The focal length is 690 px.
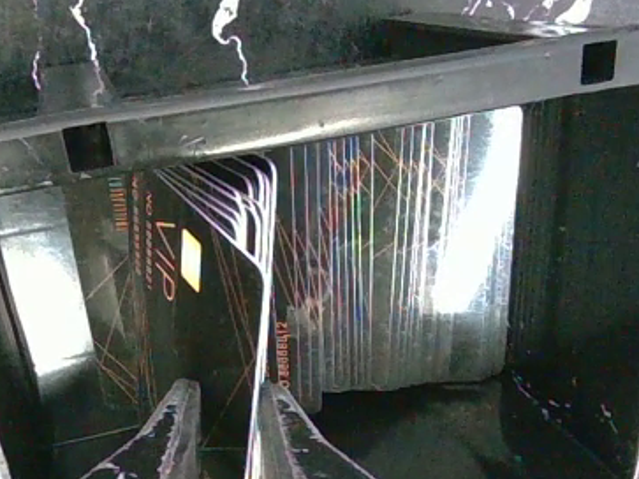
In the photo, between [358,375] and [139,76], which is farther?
[358,375]

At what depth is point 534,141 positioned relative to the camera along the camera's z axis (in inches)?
7.66

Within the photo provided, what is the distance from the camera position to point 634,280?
0.170 m

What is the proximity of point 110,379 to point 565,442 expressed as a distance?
0.131 m

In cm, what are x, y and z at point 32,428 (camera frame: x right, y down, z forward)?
(-7.4, 4.8, 16.6)

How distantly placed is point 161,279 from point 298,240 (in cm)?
4.6

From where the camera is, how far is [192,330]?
144 millimetres

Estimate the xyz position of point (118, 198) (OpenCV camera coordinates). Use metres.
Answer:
(-0.052, -0.011, 0.175)

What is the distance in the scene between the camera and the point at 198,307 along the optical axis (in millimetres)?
140

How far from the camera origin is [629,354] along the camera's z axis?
17.5 centimetres

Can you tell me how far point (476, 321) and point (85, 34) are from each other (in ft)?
0.447

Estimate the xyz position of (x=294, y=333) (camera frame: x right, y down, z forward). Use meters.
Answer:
(-0.007, 0.027, 0.196)

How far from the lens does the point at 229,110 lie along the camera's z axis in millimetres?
107

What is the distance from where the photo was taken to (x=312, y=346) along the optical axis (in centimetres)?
19.9

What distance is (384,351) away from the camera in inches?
8.18

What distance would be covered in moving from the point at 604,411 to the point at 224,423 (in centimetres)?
10.6

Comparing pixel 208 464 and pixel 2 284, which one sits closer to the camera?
pixel 208 464

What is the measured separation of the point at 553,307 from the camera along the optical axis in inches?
7.84

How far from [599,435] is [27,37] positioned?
0.179 metres

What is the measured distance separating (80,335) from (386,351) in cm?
9.0

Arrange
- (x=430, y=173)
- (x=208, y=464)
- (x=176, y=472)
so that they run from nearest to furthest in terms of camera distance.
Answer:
(x=176, y=472), (x=208, y=464), (x=430, y=173)

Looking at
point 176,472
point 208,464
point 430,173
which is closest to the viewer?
point 176,472

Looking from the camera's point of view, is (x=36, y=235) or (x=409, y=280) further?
(x=409, y=280)
